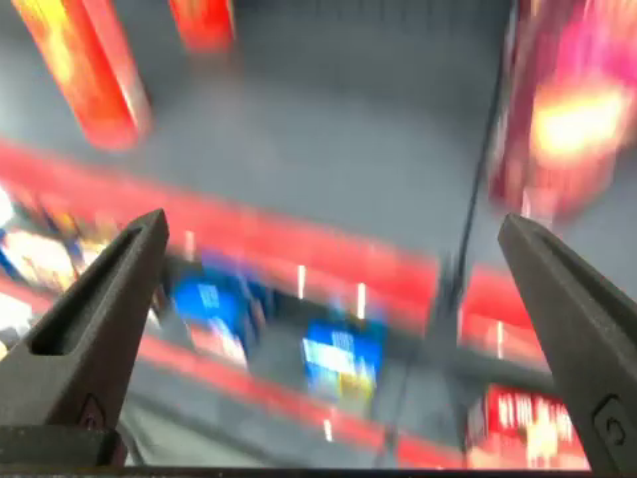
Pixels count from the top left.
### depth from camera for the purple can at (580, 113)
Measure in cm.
22.1

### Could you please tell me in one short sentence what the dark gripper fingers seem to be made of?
They seem to be made of black plastic or rubber.

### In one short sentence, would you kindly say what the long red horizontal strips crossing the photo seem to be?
They seem to be the front edges of shelves.

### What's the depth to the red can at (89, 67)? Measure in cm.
30.5

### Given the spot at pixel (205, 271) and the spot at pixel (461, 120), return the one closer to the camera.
spot at pixel (461, 120)

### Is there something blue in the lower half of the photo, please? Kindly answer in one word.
Yes

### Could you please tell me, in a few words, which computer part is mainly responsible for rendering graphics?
The graphics card (GPU)

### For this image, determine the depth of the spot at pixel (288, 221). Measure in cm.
29.3

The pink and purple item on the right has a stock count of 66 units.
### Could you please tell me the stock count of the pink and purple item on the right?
66 units

